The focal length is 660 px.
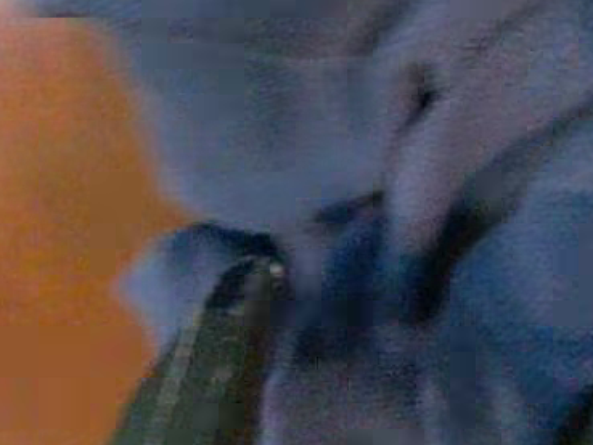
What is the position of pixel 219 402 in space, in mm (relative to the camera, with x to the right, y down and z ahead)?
(-9, 20, 75)

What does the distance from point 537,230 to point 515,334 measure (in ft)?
0.044

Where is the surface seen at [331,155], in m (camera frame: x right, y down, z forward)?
(0.005, -0.010, 0.100)

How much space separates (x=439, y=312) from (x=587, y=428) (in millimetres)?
26

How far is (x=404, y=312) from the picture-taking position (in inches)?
3.87

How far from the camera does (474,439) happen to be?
0.091 meters

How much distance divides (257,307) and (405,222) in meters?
0.024

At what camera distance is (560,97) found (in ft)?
0.252

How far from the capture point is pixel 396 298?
9.8cm

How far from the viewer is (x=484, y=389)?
0.086 metres

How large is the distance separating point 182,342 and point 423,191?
0.123 feet

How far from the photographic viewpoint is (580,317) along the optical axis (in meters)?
0.073

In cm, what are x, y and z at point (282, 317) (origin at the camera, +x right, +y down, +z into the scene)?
(-0.2, 1.5, 10.7)

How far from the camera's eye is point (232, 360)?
0.081 meters

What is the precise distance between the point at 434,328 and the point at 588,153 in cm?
3.5

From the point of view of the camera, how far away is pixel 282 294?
106mm

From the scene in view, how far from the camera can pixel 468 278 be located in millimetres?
87

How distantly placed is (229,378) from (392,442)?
4.0cm
